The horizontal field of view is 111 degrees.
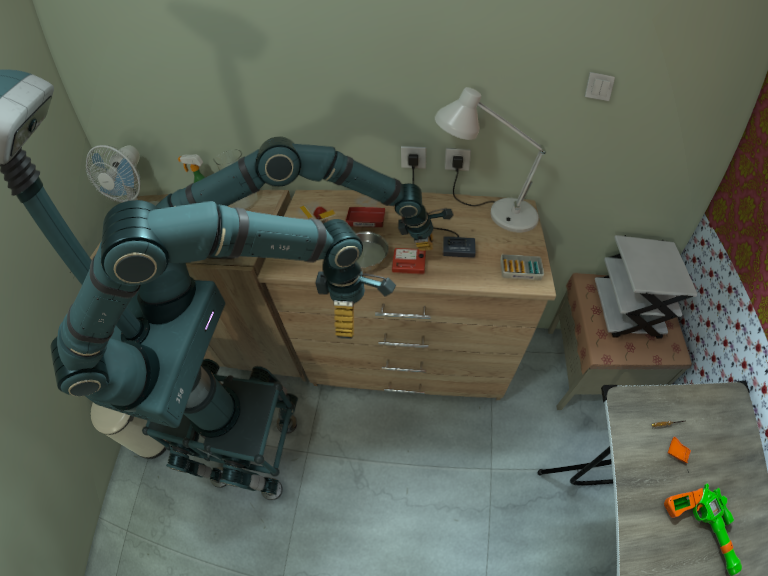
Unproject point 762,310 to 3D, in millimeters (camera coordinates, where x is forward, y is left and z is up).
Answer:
(887, -1252, -74)

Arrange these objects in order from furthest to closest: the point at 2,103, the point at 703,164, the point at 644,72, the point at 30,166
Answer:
the point at 703,164 → the point at 644,72 → the point at 30,166 → the point at 2,103

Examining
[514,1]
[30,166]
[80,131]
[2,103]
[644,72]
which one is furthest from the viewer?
[80,131]

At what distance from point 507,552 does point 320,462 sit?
34.60 inches

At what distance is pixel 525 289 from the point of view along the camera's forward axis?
1.101 m

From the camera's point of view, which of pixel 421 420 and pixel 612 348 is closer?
pixel 612 348

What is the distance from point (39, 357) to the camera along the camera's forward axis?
3.758 ft

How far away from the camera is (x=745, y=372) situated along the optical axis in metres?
0.944

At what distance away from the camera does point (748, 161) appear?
931 mm

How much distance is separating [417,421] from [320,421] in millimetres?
438

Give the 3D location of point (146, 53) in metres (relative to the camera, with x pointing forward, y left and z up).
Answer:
(1.031, 0.819, 0.809)

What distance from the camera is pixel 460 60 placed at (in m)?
1.012

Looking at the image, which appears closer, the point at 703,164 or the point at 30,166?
the point at 30,166

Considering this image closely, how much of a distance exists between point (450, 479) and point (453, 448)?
0.141 metres

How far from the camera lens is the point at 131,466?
1.551m

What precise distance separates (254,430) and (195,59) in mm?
1244

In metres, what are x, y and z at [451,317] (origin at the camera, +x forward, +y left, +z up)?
(1.239, -0.213, -0.093)

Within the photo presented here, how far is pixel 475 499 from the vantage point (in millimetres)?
1450

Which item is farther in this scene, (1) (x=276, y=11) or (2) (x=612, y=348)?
(2) (x=612, y=348)

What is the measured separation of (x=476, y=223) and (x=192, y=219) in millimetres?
993

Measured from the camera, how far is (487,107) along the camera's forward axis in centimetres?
102.5

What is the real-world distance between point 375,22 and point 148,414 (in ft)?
3.837

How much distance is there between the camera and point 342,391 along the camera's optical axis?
71.23 inches
